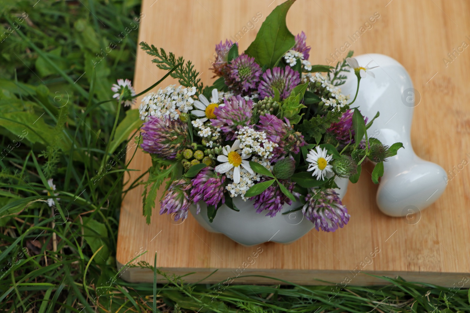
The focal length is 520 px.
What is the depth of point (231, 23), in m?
0.454
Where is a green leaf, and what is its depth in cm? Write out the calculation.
Location: (157, 181)
Endpoints: (143, 215), (168, 160)
Span in pixels = √((168 - 143)² + (215 - 160)²) = 60 px
True span ≈ 3.7 cm
Distance from the camera = focal length · true span / span in pixels = 520 · 3.7 / 60 = 32.1 cm
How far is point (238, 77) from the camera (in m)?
0.314
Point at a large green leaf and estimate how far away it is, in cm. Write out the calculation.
Location: (125, 128)
Endpoints: (109, 152), (138, 110)
Span in pixels = √((138 - 109)² + (152 - 110)²) = 51 px
True span ≈ 4.3 cm
Distance from the camera = focal length · true span / span in pixels = 520 · 4.3 / 51 = 43.8 cm
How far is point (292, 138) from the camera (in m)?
0.294
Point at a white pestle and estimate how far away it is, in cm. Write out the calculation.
Location: (393, 128)
Endpoints: (372, 53), (417, 212)
Span in pixels = √((417 - 372)² + (212 - 53)²) = 165 px
True span ≈ 12.0 cm
Distance from the camera = focal length · true span / span in pixels = 520 · 12.0 / 165 = 37.8 cm
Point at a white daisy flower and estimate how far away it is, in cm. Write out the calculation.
Location: (233, 161)
Endpoints: (229, 145), (238, 182)
Span in pixels = √((238 - 229)² + (182 - 145)²) = 38 px
True span ≈ 2.2 cm
Distance from the camera = focal length · true span / span in pixels = 520 · 2.2 / 38 = 30.1 cm
